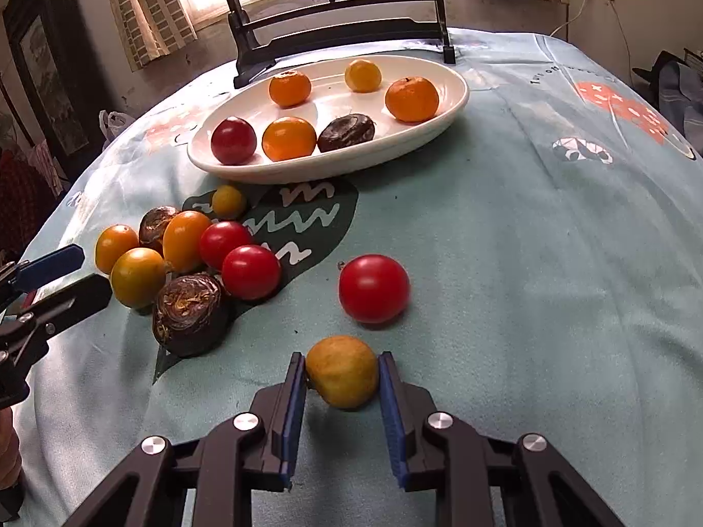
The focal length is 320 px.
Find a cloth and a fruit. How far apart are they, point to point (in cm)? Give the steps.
Cloth: at (553, 306), depth: about 12.4 cm
Fruit: at (342, 370), depth: about 10.7 cm
Difference in the image plane: about 10.1 cm
Depth difference = 12.4 - 10.7 = 1.7 cm
Distance = sqrt(difference in the image plane^2 + depth difference^2) = sqrt(10.1^2 + 1.7^2) = 10.2 cm
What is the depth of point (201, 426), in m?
0.126
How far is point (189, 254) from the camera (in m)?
0.177
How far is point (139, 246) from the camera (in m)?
0.208
